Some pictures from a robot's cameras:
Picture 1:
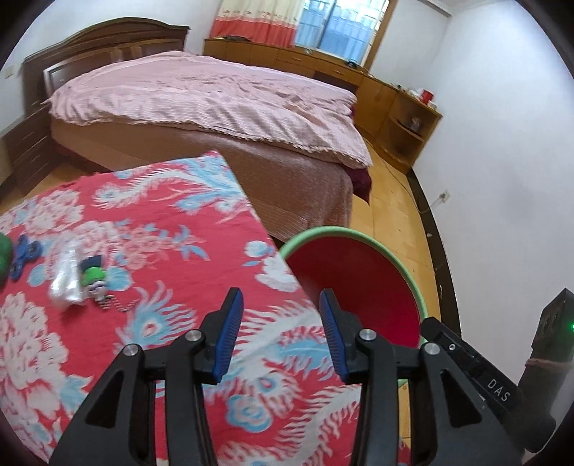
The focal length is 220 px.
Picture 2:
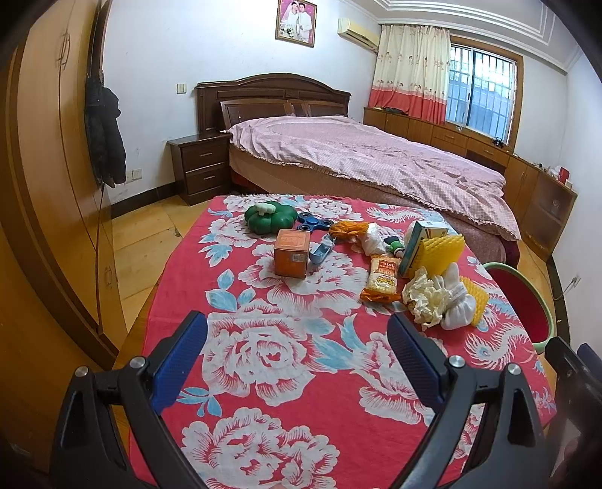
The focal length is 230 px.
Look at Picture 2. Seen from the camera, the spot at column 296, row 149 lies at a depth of 50.3 in.
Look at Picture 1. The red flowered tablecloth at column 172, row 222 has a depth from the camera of 9.3 in.
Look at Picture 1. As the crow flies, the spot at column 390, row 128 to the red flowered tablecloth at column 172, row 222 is 101.2 in.
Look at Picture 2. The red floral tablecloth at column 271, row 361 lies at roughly 8.3 in from the camera.
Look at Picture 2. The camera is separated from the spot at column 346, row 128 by 81.5 in.
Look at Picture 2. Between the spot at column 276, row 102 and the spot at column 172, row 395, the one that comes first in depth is the spot at column 172, row 395.
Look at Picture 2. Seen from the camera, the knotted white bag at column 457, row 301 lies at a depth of 8.9 in.
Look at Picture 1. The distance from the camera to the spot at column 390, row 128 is 81.6 in.
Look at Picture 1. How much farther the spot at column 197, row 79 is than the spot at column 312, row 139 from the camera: 15.0 in.
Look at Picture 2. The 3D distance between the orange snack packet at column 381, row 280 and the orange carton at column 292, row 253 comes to 4.7 in.
